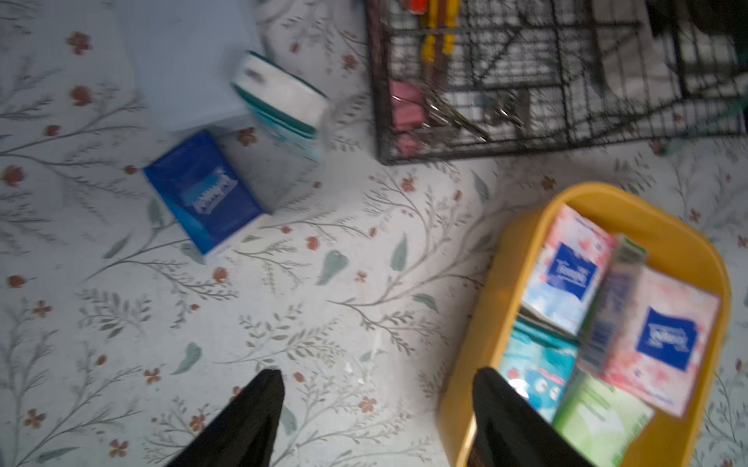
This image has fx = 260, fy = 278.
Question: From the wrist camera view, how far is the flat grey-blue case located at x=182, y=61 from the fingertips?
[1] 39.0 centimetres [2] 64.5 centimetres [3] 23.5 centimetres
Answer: [3]

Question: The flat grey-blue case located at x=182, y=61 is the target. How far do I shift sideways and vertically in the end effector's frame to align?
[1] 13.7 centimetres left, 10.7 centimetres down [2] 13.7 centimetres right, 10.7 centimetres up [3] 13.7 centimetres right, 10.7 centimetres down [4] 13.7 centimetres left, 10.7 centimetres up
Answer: [4]

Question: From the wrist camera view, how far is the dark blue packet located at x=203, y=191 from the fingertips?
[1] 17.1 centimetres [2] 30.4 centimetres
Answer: [1]

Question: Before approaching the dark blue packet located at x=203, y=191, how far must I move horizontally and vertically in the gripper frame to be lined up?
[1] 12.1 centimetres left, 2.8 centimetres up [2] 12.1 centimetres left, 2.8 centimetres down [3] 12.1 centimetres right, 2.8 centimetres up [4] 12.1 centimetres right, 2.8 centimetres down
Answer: [1]

